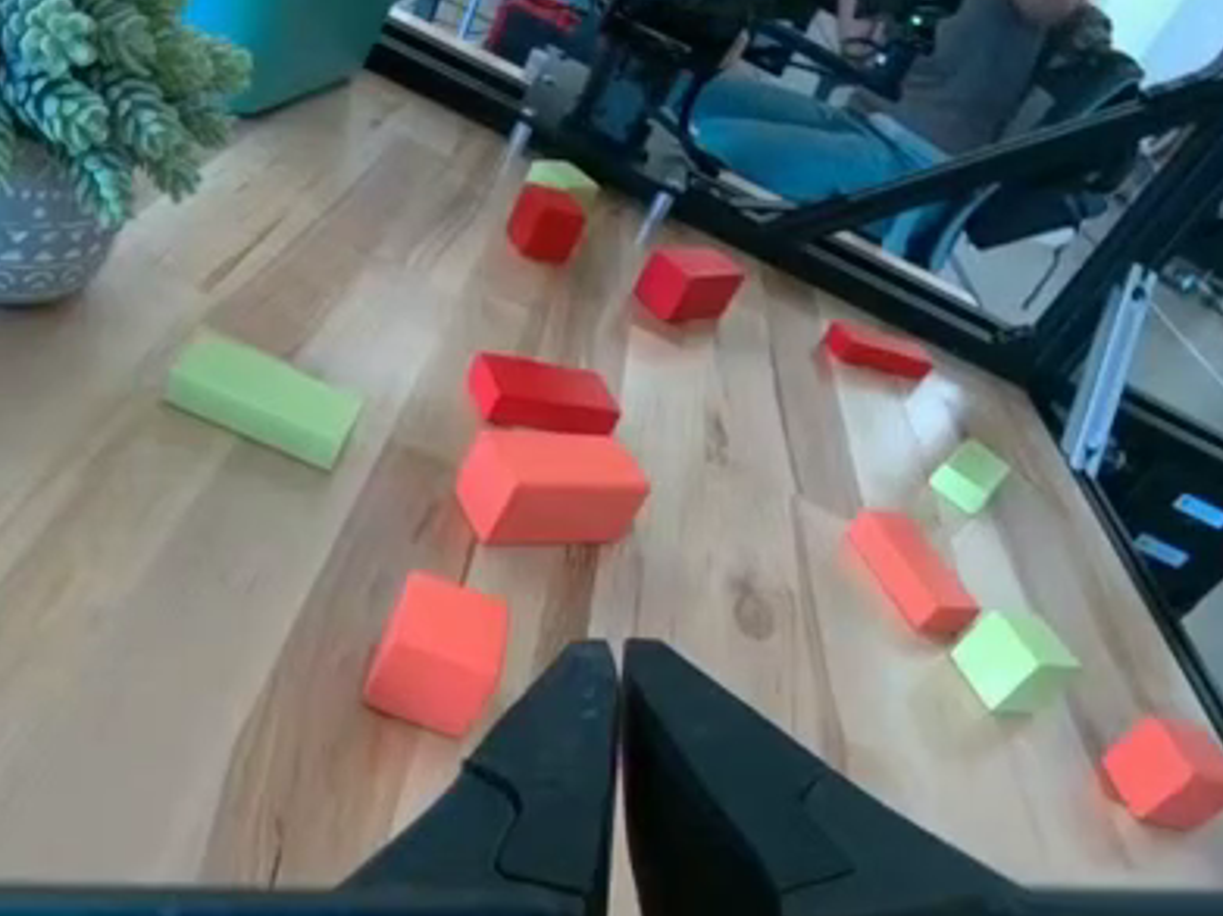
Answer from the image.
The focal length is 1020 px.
Input: Width of the orange-red block located at 439,664 greater than 10 mm?
Output: Yes.
Input: So how far away from us is the red block located at 536,395 in this picture?
Output: It's roughly 421 mm from the lens.
Input: From end to end, how long is the yellow-green block located at 236,386?
Output: It's 62 mm long.
